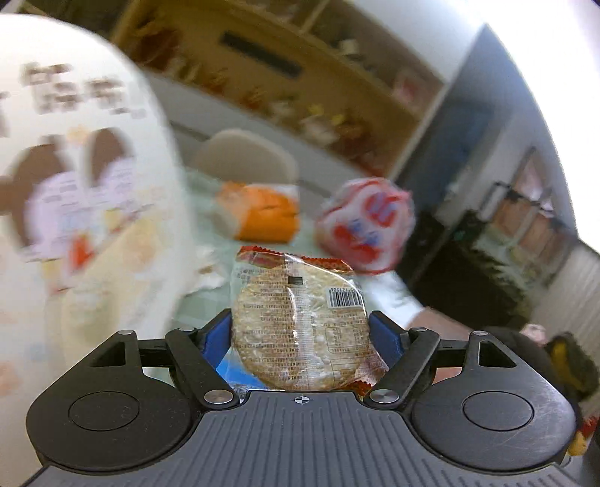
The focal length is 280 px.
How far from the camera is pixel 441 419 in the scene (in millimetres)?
48

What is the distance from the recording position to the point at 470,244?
83.49 inches

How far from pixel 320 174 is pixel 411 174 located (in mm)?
2027

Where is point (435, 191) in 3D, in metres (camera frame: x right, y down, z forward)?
(1.374, -0.583, 2.587)

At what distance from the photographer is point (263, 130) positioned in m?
1.24

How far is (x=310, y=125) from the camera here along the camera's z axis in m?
1.44

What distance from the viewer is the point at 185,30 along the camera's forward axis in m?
1.05

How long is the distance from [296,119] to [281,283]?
150.7 cm

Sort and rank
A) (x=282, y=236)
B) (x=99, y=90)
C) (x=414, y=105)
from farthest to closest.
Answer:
(x=414, y=105)
(x=282, y=236)
(x=99, y=90)

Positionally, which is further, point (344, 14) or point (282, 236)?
point (344, 14)

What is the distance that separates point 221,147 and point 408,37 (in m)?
1.16

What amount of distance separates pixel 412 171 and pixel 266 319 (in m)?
3.30

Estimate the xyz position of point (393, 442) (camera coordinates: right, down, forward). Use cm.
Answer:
(1.9, 3.9, 4.5)

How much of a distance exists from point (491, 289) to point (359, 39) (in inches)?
76.01

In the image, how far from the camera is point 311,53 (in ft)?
4.05

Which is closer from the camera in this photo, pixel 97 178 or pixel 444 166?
pixel 97 178

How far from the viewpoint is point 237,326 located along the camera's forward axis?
0.12m

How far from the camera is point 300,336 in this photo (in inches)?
4.90

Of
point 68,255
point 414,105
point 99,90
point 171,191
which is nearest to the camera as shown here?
point 68,255

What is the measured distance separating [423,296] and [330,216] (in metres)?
2.04

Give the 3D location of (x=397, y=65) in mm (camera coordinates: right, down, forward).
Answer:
(582, -1099, 1356)

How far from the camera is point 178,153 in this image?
1.17 m
